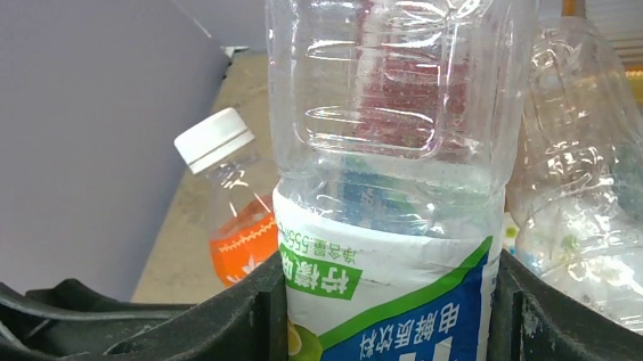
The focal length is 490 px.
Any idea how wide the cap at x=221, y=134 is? 1.7 cm.
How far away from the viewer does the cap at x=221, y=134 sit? 21.0 cm.
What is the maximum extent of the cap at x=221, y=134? 2.9 cm.
